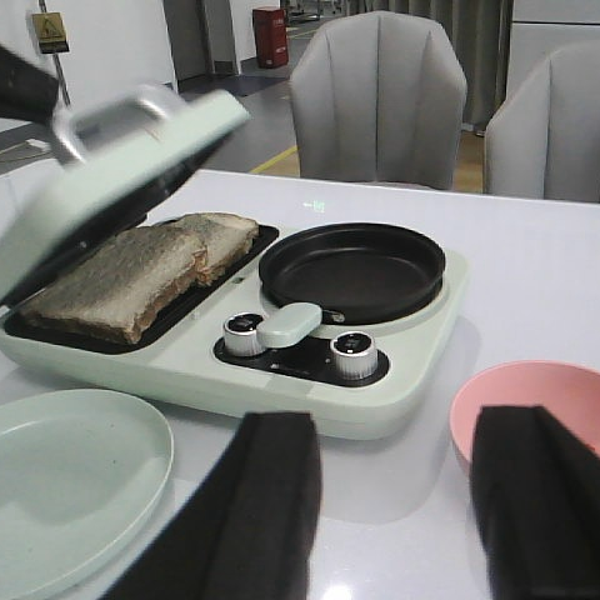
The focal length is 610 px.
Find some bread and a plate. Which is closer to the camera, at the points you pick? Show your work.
Bread: at (114, 294), depth ≈ 48.3 cm
Plate: at (78, 459), depth ≈ 43.3 cm
Compare the depths: 43.3 < 48.3
Closer: plate
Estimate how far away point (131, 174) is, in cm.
34.3
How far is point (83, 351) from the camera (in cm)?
45.7
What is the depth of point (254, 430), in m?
0.097
